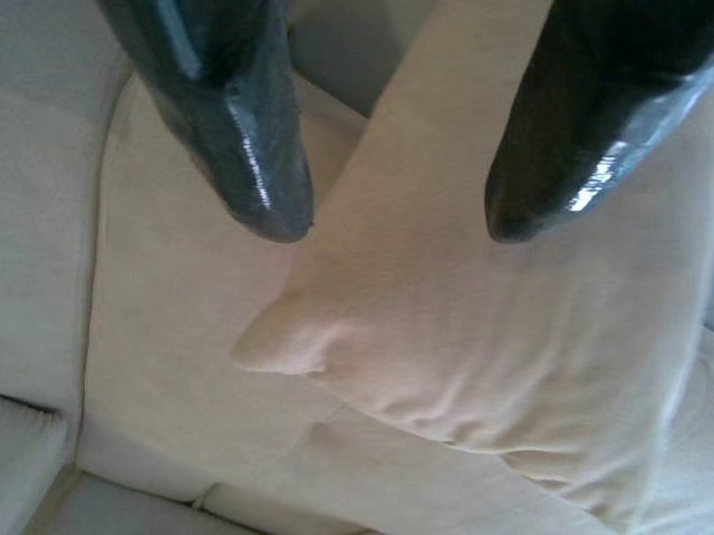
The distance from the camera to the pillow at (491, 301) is 20.5 centimeters.
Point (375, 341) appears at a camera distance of 20.2 centimeters.
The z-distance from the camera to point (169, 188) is 33.9 centimeters.
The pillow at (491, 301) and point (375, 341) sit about 5.6 centimeters from each other.
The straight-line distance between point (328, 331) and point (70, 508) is 102.6 centimeters.
